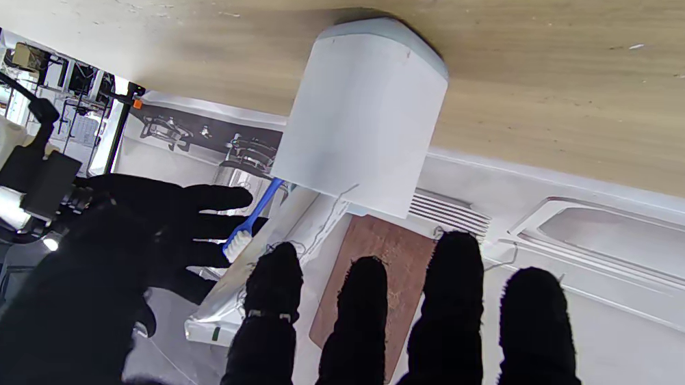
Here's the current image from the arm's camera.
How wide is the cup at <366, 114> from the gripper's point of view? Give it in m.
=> 0.094 m.
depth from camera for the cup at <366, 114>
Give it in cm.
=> 22.4 cm.
